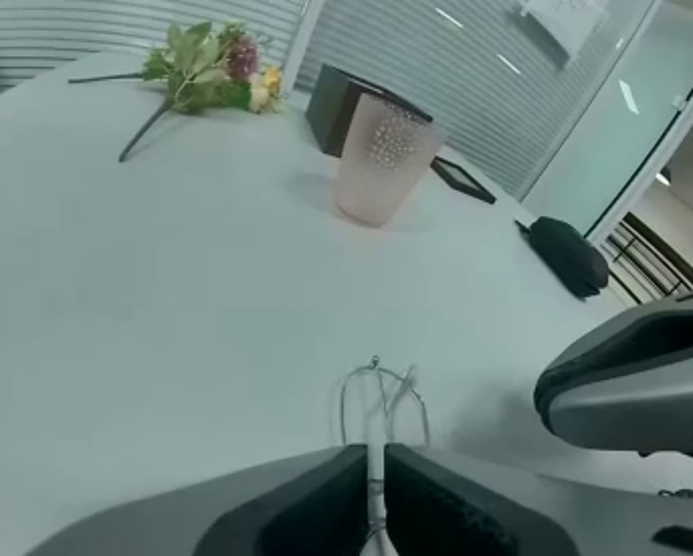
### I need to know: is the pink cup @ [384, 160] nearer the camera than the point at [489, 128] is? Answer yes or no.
Yes.

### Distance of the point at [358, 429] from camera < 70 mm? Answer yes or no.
No.

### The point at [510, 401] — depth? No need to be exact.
The depth is 168 mm.

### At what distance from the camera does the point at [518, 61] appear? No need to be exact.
About 791 mm from the camera.

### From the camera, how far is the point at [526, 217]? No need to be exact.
Roughly 618 mm from the viewpoint.

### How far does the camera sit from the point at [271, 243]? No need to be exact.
Maybe 203 mm.

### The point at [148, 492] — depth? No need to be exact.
78 mm from the camera.

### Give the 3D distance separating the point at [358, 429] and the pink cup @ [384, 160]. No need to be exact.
~189 mm

